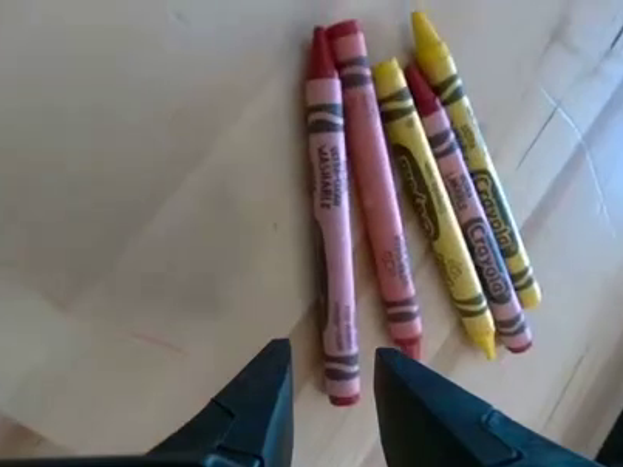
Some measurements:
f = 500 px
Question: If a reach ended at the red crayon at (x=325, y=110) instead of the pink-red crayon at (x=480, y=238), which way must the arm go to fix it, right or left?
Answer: right

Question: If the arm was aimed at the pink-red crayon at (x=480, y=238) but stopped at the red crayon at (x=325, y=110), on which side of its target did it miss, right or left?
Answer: left

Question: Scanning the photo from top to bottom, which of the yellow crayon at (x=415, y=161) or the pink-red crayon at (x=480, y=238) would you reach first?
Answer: the yellow crayon

